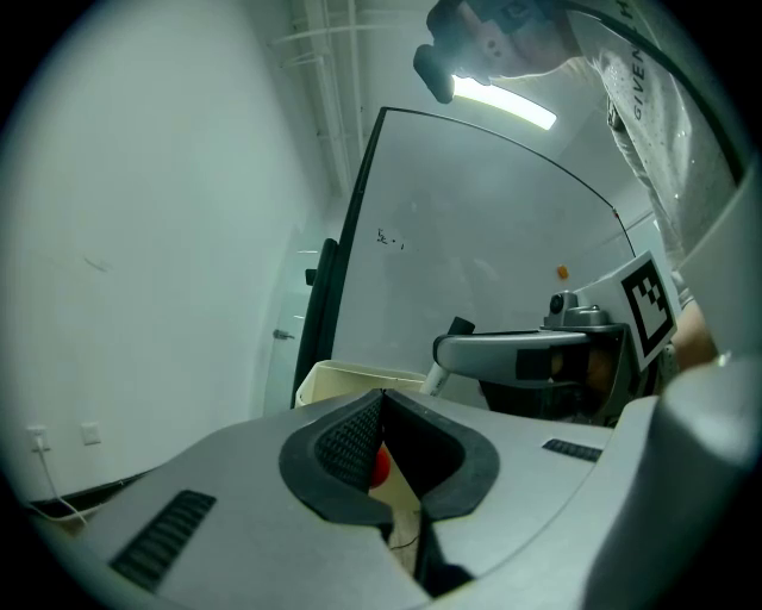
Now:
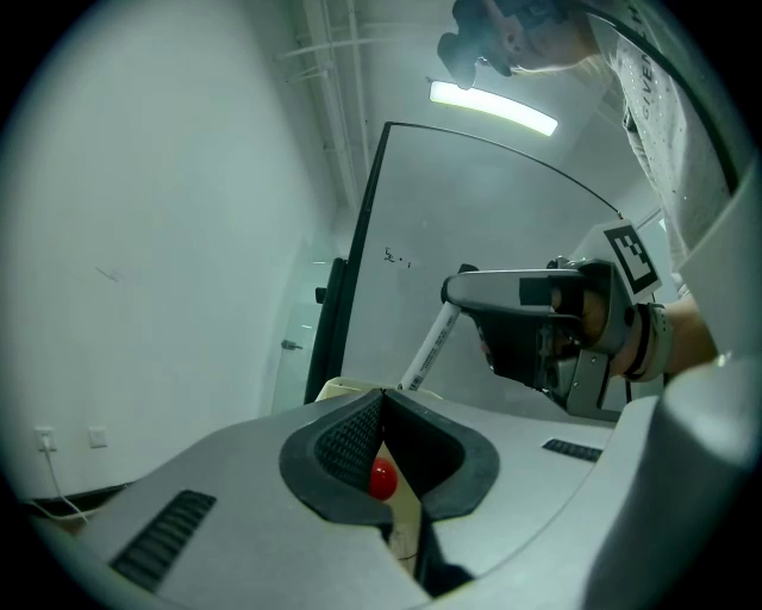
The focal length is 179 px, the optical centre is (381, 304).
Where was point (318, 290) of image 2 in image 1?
[308, 271]
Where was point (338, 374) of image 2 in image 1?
[329, 357]
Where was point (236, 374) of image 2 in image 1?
[227, 365]
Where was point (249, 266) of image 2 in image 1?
[239, 254]
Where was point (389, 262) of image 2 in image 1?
[382, 244]
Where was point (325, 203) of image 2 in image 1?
[318, 191]
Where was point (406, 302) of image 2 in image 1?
[398, 285]
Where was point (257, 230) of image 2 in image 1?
[248, 218]
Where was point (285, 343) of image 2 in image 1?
[276, 333]
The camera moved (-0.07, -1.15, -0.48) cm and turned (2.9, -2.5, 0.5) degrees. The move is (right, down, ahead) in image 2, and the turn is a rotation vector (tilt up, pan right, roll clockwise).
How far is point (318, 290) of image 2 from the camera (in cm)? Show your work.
Match in image 1: (308, 271)
Lens distortion: small
With the camera's turn undone = (308, 271) rotated by (-2.9, 2.5, -0.5) degrees = (317, 281)
Parallax in y = 281 - 290 = -9 px, too small to triangulate
Depth: about 25.8 cm
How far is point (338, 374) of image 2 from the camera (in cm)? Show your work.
Match in image 1: (329, 357)
Lens distortion: small
With the camera's turn undone = (329, 357) rotated by (-2.9, 2.5, -0.5) degrees = (337, 367)
Parallax in y = 367 - 374 = -7 px, too small to triangulate
Depth: about 22.4 cm
